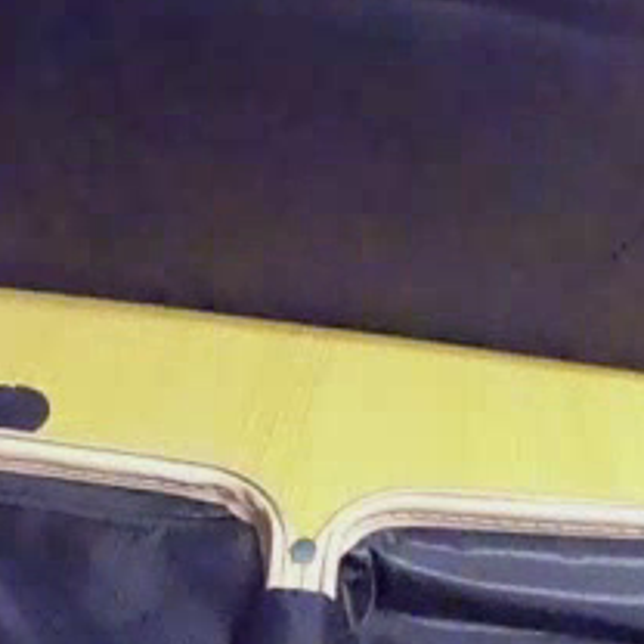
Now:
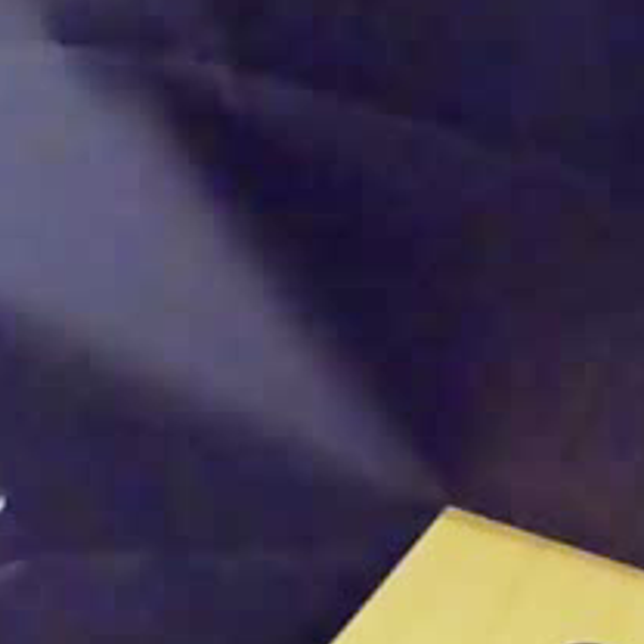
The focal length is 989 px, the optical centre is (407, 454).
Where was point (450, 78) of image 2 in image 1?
out of view
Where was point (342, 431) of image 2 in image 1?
out of view
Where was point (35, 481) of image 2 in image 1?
out of view
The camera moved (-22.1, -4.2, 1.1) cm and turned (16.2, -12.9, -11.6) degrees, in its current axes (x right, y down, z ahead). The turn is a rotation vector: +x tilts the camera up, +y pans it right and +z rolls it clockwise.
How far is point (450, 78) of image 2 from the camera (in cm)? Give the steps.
In image 1: out of view, so can't triangulate
Depth ≈ 43.9 cm
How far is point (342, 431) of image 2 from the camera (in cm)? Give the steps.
In image 1: out of view, so can't triangulate
Depth ≈ 58.9 cm
